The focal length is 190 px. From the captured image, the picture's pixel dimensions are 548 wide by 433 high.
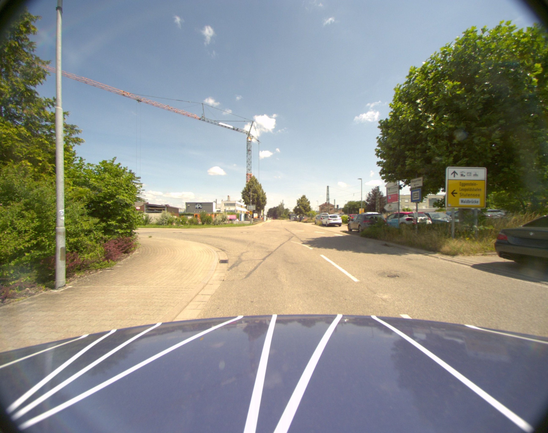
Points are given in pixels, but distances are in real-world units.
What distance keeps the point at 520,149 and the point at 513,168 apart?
68cm

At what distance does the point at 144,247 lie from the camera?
9529 mm

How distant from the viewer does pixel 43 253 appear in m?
4.50

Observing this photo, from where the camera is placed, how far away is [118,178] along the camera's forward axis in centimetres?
733

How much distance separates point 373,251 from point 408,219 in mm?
6251

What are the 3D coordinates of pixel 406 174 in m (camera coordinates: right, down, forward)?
(5.87, -1.97, 8.62)

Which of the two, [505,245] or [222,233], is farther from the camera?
[222,233]

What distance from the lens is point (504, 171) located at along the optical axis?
7528 mm

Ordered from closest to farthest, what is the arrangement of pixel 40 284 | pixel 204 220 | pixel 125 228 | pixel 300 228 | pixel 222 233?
pixel 40 284 < pixel 125 228 < pixel 222 233 < pixel 300 228 < pixel 204 220

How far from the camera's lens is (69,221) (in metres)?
4.75

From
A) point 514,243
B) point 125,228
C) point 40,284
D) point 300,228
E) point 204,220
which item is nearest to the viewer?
point 40,284

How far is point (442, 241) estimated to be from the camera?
23.9ft

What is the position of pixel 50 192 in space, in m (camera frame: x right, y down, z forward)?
(-5.46, -0.64, 4.68)

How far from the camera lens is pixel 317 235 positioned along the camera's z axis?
50.1ft

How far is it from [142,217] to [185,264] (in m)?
4.20

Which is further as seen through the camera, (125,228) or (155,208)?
(155,208)

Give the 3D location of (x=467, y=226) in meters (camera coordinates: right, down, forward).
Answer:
(8.68, 0.33, 8.66)

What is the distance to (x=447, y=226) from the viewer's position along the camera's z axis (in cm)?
902

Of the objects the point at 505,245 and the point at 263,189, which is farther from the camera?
the point at 263,189

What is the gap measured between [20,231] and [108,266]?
2.27m

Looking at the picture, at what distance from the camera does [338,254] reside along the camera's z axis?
7867 mm

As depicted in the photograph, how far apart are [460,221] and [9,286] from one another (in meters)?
14.9

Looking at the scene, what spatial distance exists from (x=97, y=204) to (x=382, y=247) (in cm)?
1157
